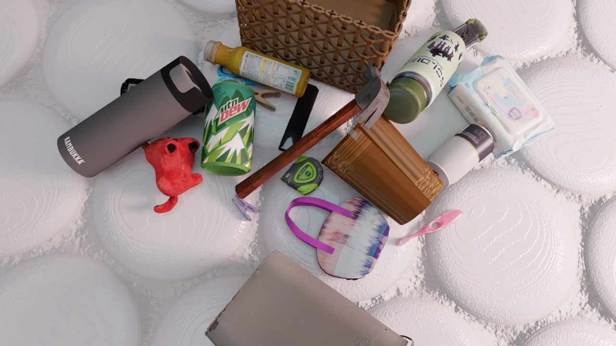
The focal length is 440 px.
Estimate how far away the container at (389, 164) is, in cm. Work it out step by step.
Edge pixels: (347, 133), (426, 208)
Physical span parallel to the image plane ≈ 18.0 cm
Apparent span = √((426 − 347)² + (208 − 133)²) = 109 px
Depth = focal length × physical span / apparent span = 440 × 18.0 / 109 = 72.7 cm
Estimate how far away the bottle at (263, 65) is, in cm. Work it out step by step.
Edge pixels: (204, 49), (307, 84)
Physical span parallel to the image plane ≈ 19.3 cm
Apparent span = √((307 − 204)² + (84 − 49)²) = 109 px
Depth = focal length × physical span / apparent span = 440 × 19.3 / 109 = 77.9 cm
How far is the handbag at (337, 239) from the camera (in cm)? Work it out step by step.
Edge pixels: (288, 226), (389, 227)
Physical span parallel to the image plane ≈ 16.9 cm
Apparent span = √((389 − 288)² + (227 − 226)²) = 101 px
Depth = focal length × physical span / apparent span = 440 × 16.9 / 101 = 73.6 cm
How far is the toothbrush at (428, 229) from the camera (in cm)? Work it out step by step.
Edge pixels: (396, 244), (462, 211)
Physical span parallel to the image plane ≈ 12.8 cm
Apparent span = √((462 − 396)² + (244 − 211)²) = 74 px
Depth = focal length × physical span / apparent span = 440 × 12.8 / 74 = 76.1 cm
